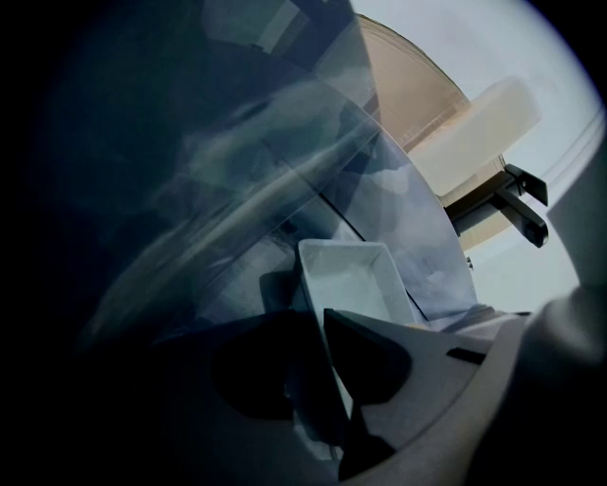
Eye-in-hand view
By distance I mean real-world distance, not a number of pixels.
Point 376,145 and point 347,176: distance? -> Roughly 5.7 cm
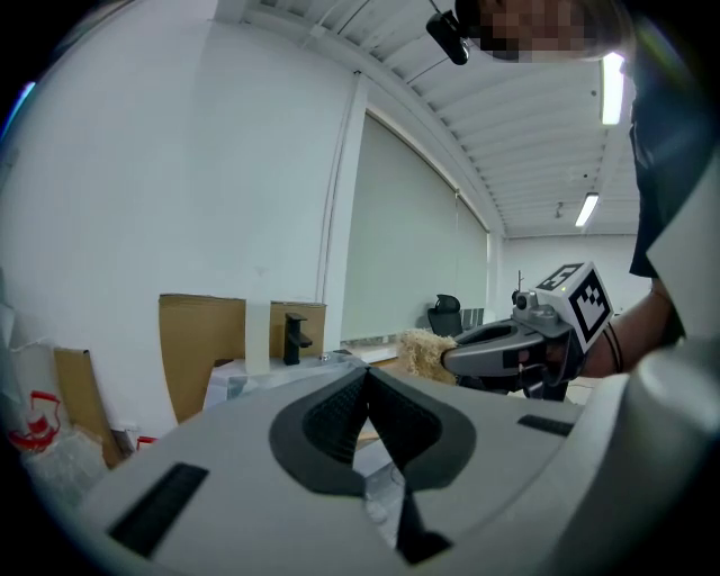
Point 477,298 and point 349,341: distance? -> Roughly 258.0 cm
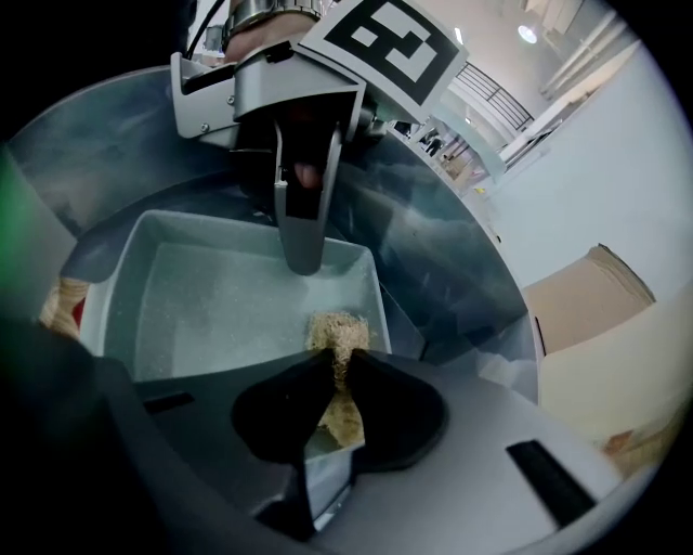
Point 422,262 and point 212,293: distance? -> Roughly 19.3 cm
